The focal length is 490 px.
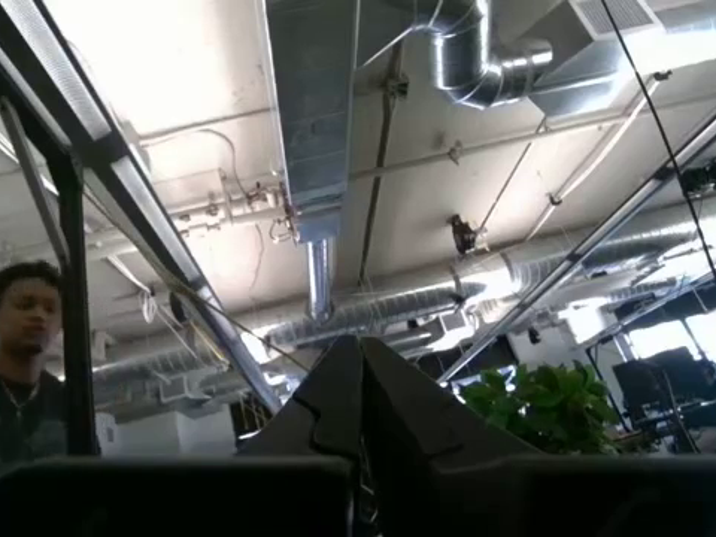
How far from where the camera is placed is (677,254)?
16.807ft

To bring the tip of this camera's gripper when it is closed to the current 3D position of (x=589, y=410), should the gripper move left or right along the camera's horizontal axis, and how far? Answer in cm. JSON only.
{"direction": "right", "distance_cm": 30.7}

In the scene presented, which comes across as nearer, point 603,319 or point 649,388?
point 649,388

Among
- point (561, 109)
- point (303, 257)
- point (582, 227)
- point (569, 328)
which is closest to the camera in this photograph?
point (561, 109)

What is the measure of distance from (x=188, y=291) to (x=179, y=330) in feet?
7.623

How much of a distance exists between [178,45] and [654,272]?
5.315 meters

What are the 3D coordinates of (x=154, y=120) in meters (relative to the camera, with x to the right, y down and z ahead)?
(-1.070, -0.780, 2.460)

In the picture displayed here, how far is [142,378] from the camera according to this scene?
472.3 centimetres

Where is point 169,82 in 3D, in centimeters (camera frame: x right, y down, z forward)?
(-92.5, -91.1, 230.0)

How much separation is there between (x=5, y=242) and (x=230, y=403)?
3.136m

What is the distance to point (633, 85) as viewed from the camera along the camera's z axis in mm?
3143

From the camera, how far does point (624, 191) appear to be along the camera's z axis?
4.359 metres

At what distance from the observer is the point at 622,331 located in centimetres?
595.7

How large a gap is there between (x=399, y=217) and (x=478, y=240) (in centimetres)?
96.6

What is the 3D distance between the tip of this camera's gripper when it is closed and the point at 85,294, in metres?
0.841

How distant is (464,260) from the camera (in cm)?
471.5

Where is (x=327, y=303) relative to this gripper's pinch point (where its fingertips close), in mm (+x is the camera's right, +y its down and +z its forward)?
(-274, 286, 4105)

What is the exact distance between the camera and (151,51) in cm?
212.5

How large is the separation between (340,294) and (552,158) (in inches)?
83.27

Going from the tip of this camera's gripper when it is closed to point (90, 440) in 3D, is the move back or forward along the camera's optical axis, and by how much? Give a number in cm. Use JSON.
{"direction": "forward", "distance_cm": 59.6}

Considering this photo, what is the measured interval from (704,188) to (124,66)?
180.05 inches

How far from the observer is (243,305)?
173.38 inches

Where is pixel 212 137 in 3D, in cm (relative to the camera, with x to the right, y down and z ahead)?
(-82.4, -73.8, 268.1)

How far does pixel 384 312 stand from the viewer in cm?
468.0

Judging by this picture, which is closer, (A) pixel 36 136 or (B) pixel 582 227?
(A) pixel 36 136

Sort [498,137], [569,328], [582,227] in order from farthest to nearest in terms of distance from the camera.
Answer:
[569,328], [582,227], [498,137]

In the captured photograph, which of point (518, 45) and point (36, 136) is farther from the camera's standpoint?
point (518, 45)
